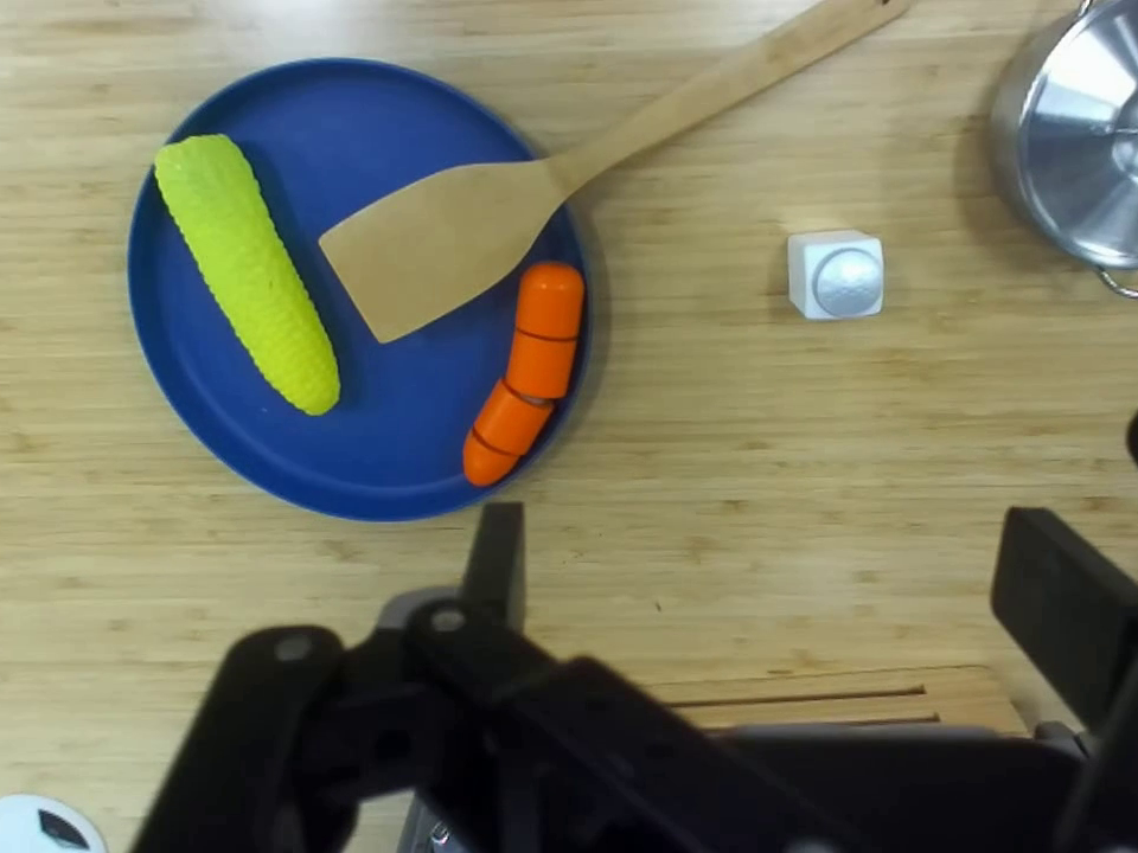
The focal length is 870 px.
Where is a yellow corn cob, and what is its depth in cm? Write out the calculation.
Location: (208, 181)
Edges: (187, 139), (313, 415)
Size in the image = sqrt((313 - 187)^2 + (415 - 139)^2) = 303 px
Real size: about 14.7 cm
Distance = focal length * real size / size in the image = 870 * 14.7 / 303 = 42.2 cm
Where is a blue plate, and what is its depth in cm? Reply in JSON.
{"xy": [345, 126], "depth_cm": 43.6}
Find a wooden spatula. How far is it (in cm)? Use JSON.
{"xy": [423, 250], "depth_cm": 42.5}
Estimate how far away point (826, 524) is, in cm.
51.5
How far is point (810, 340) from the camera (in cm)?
47.4
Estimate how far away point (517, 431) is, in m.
0.47
